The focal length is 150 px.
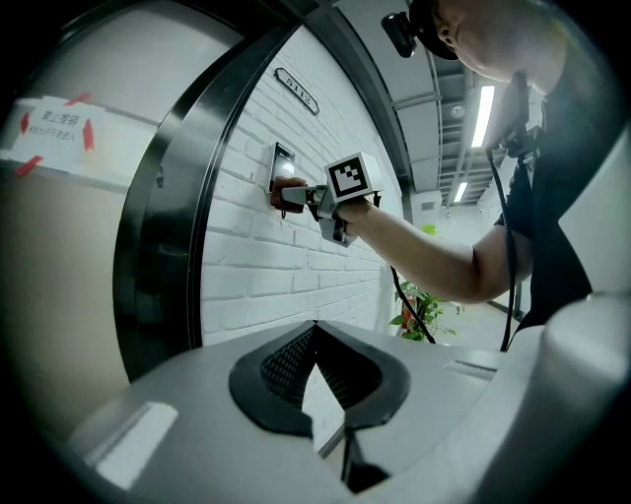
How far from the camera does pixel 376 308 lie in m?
1.094

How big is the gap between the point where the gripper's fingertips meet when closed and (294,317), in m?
0.333

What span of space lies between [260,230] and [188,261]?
174mm

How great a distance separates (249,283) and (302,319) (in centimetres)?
21.2

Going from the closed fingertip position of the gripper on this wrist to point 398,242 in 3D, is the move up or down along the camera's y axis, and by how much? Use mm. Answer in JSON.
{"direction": "up", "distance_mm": 66}

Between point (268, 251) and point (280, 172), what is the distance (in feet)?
0.661

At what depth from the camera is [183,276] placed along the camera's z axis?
17.3 cm

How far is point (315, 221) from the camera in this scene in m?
0.499

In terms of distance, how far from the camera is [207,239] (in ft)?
0.774

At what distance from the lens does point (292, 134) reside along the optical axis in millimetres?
417

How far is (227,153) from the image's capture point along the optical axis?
25.7cm

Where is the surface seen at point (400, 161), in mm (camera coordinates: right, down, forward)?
(1984, -2105, 2934)

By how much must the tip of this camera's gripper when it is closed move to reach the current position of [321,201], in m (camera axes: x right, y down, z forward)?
(0.001, -0.138, 0.136)

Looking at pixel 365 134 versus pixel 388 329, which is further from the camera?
pixel 388 329

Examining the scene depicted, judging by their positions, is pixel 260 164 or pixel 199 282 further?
pixel 260 164

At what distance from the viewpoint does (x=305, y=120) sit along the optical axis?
0.472 meters

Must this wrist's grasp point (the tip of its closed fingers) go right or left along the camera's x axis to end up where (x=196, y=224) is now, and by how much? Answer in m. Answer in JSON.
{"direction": "left", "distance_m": 0.205}

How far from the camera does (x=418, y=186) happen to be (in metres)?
3.361

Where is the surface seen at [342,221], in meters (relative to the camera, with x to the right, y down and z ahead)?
(0.049, -0.055, 0.276)

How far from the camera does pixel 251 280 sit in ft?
1.010

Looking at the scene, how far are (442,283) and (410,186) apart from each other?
4652mm

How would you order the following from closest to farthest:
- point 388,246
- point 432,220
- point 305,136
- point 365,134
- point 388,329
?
point 388,246 → point 305,136 → point 365,134 → point 388,329 → point 432,220

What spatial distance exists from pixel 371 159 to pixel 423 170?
3714mm

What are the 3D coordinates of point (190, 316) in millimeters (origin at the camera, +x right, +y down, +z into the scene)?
(-203, 106, 186)

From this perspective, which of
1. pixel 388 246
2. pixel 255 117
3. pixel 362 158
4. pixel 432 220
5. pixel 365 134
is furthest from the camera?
pixel 432 220

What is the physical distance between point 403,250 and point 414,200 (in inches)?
178.03

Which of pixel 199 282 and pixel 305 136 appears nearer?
pixel 199 282
